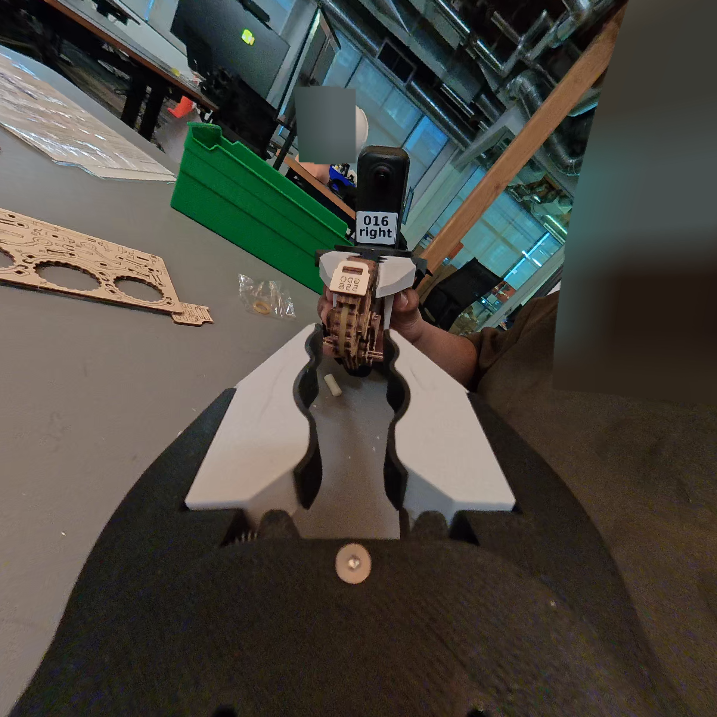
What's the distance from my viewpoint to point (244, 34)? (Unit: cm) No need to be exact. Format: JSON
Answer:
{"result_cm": 444}
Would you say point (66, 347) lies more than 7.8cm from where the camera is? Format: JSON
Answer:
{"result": true}
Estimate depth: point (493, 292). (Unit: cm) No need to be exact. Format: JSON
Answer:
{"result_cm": 483}
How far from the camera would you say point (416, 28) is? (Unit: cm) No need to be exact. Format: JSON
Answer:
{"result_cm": 382}
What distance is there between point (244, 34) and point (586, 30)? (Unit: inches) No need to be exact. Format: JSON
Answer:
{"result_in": 180}
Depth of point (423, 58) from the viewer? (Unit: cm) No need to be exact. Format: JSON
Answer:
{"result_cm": 407}
